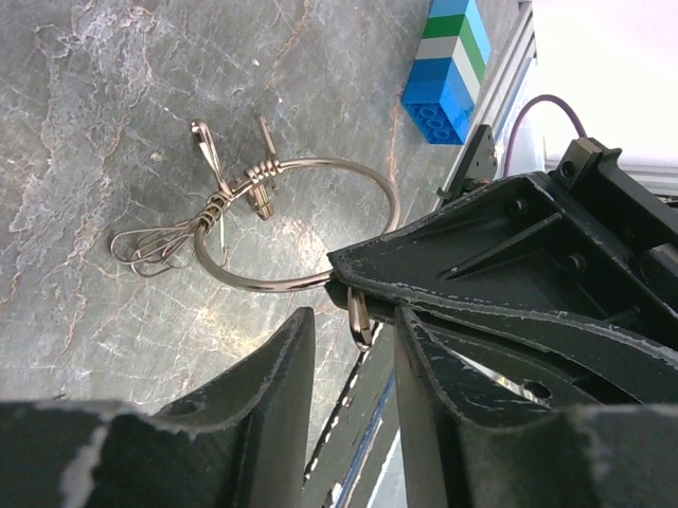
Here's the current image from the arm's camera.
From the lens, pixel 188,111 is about 8.0 inches away.
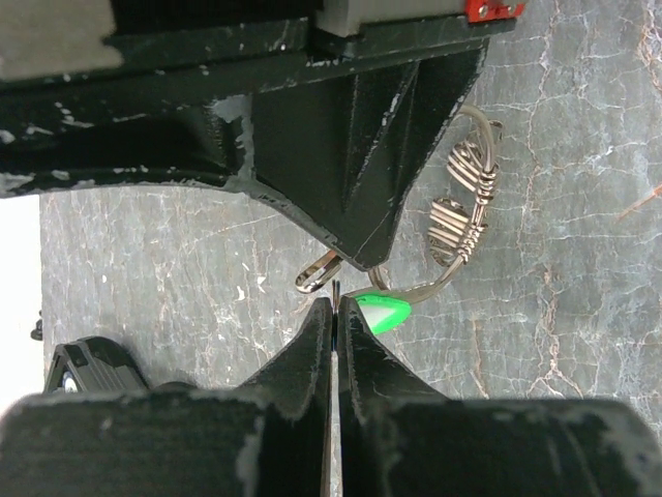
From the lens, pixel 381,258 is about 6.0 inches away.
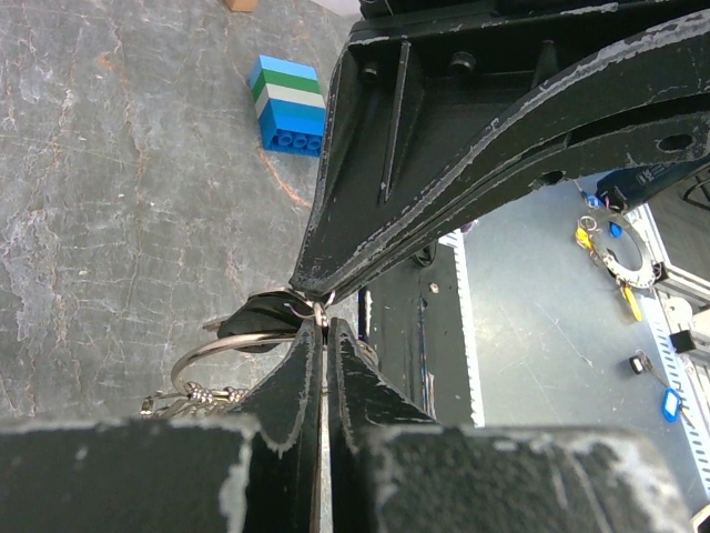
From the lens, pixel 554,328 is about 22.5 inches away.
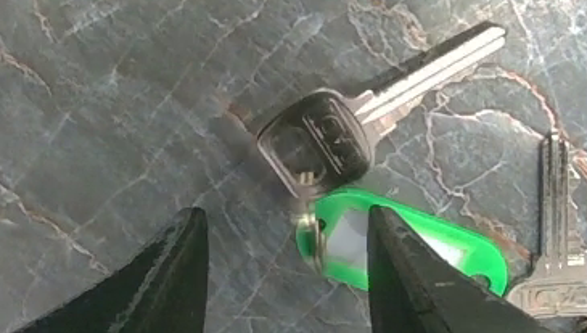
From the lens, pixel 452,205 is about 5.9 inches away.
